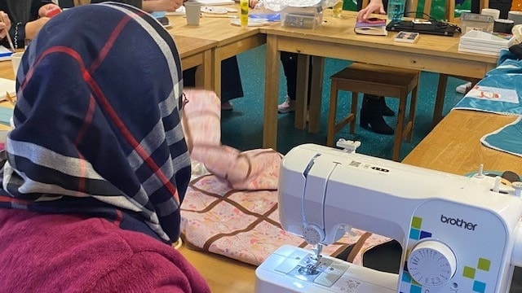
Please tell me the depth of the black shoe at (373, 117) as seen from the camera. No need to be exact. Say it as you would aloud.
Four hundred seventy-five centimetres.
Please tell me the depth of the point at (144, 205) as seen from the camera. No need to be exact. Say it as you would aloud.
Two hundred nine centimetres.
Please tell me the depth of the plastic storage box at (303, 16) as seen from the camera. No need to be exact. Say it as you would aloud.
Three hundred ninety-nine centimetres.
